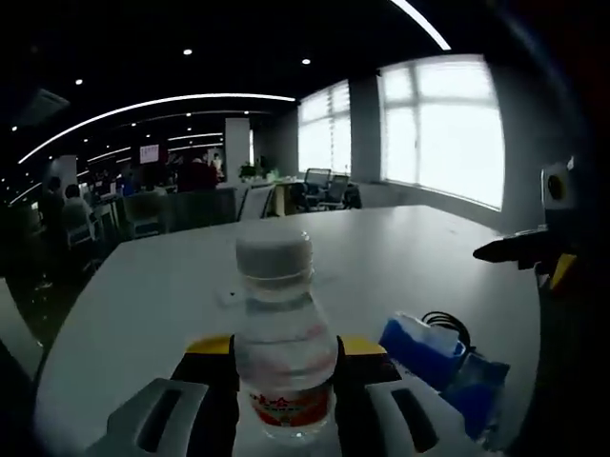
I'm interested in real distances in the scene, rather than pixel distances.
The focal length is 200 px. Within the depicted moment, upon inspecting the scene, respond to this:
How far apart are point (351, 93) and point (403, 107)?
1.07 meters

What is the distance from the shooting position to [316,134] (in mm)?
3885

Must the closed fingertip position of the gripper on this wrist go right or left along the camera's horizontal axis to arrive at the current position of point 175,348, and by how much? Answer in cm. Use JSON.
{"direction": "left", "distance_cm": 19.9}

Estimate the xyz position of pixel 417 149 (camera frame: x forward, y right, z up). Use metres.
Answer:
(2.162, 1.644, 1.226)

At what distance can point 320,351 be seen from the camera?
0.257 ft

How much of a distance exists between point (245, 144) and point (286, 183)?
2381 millimetres

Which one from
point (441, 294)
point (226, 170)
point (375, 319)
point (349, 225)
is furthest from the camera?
point (226, 170)

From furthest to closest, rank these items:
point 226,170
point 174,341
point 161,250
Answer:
point 226,170 → point 161,250 → point 174,341

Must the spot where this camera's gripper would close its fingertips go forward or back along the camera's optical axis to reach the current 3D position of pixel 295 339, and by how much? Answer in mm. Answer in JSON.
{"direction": "back", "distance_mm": 47}

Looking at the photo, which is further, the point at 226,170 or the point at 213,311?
the point at 226,170

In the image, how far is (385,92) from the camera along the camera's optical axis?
2.27 m

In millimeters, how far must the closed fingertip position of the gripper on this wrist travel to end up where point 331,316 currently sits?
257

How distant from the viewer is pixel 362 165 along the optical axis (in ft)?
9.89

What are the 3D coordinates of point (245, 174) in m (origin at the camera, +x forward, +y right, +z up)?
(3.456, -0.920, 1.198)

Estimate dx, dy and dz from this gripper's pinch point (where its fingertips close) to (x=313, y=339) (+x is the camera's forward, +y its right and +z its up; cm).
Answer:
(-4.5, 1.0, 0.8)

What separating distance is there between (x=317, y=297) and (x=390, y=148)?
296.7cm

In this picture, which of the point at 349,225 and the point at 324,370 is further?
the point at 349,225

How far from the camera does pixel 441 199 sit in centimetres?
199.1

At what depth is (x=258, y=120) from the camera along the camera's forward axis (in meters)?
5.35

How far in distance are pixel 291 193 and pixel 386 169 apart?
5.420 ft

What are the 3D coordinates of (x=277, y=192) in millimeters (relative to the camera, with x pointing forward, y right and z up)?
(3734, -346, 904)

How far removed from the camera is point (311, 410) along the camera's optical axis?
0.08 meters

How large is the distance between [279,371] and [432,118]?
294.7 centimetres

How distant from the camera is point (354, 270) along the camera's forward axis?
0.51 meters

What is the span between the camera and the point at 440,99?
1561 mm

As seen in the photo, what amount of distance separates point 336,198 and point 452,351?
2.72m

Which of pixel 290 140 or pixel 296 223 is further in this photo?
pixel 290 140
